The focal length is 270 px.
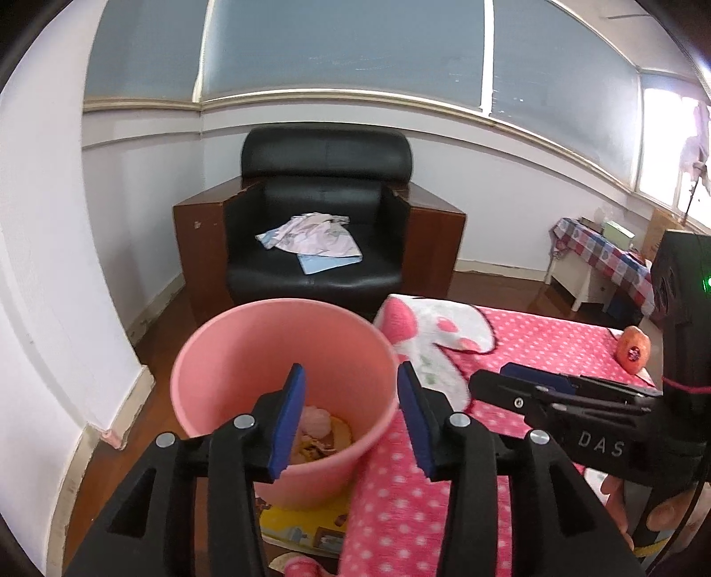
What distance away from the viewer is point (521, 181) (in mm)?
1327

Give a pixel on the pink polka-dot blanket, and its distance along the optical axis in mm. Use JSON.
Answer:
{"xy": [555, 346], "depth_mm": 338}

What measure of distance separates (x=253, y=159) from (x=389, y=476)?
1281 millimetres

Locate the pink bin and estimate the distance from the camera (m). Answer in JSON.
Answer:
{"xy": [231, 355], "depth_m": 0.305}

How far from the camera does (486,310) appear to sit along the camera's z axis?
1.288ft

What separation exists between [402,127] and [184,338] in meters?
1.40

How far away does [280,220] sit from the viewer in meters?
1.11

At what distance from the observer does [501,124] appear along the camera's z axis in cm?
109.5

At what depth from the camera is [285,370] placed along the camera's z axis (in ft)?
1.15

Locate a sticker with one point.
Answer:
(633, 348)

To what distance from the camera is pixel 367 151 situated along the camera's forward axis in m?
1.12

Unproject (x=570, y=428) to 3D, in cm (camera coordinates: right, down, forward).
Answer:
(8.4, 4.9, 7.2)

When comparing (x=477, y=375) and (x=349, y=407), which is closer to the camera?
(x=477, y=375)

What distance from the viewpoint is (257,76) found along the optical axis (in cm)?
99.8

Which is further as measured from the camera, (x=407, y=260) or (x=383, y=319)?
(x=407, y=260)

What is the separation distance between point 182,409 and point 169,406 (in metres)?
0.72

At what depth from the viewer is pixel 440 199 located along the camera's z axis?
0.90m

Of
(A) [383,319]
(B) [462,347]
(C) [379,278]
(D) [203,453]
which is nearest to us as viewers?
(D) [203,453]

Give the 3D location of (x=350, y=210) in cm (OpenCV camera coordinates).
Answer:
(-1.3, -39.9, 115.2)

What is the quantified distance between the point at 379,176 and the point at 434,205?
484 mm
